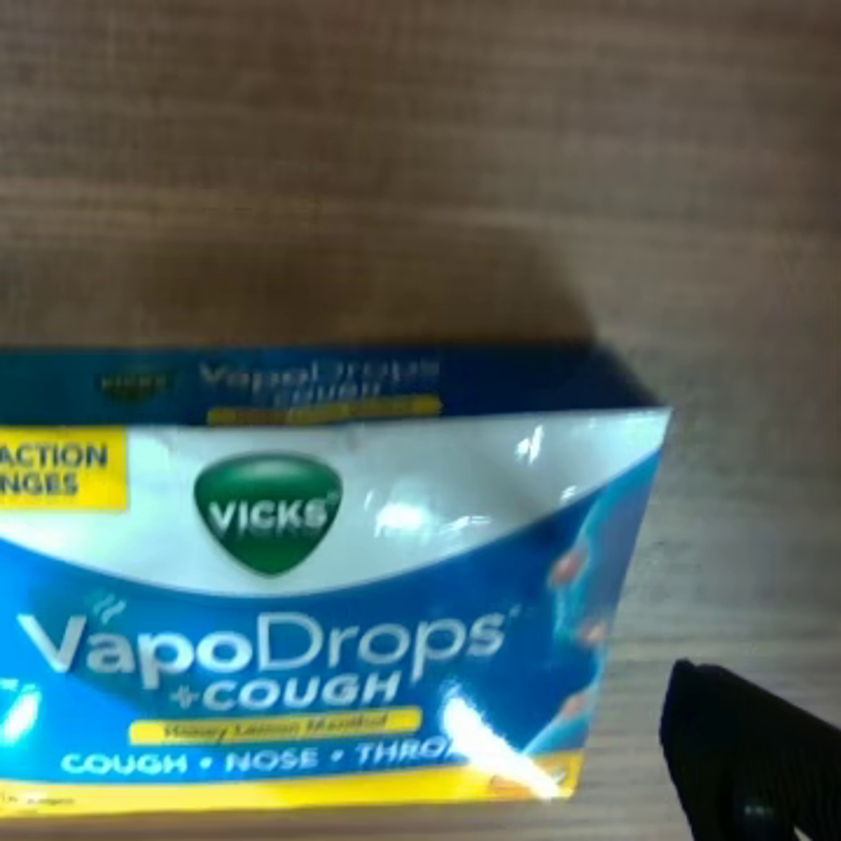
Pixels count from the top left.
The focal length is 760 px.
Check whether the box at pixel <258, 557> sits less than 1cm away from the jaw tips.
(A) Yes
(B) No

B

